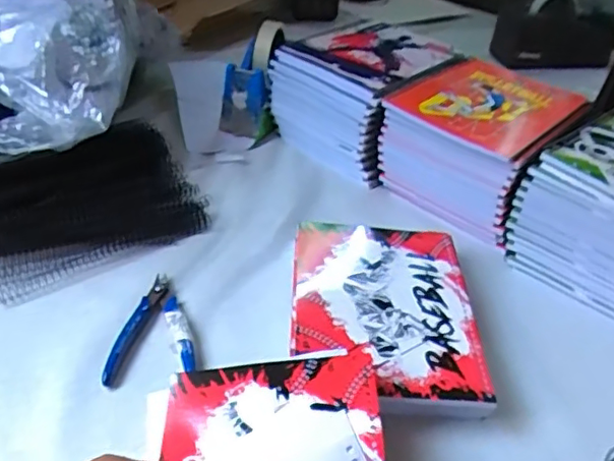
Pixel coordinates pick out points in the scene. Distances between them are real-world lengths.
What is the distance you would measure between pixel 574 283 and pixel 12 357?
0.492m

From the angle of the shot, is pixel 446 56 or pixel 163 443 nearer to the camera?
pixel 163 443

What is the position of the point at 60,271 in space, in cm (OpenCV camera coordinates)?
(-22.2, 3.7, 52.9)

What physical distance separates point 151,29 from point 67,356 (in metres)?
0.519

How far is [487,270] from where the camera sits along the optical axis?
603mm

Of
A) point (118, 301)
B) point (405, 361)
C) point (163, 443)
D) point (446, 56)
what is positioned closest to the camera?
point (163, 443)

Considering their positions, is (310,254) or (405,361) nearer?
(405,361)

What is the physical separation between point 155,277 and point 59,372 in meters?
0.117

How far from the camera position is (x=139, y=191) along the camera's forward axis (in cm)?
61.9

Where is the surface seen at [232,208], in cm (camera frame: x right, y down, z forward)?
(-8.0, -2.4, 63.1)

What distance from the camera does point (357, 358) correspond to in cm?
41.9

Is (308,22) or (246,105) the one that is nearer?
(246,105)

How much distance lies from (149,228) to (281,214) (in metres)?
0.140

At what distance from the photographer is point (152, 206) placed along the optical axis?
60.5 centimetres

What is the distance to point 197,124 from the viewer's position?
74.1cm

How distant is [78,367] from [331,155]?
1.204ft

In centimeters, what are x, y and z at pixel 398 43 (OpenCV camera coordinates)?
(11.6, -23.7, 74.5)

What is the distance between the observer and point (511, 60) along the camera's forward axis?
39.12 inches

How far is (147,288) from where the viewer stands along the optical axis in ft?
1.703

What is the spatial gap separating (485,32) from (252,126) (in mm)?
600

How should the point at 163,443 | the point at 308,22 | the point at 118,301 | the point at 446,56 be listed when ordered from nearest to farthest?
the point at 163,443 < the point at 118,301 < the point at 446,56 < the point at 308,22

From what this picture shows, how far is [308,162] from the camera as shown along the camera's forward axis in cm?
71.2

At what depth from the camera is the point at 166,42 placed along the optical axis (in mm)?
863
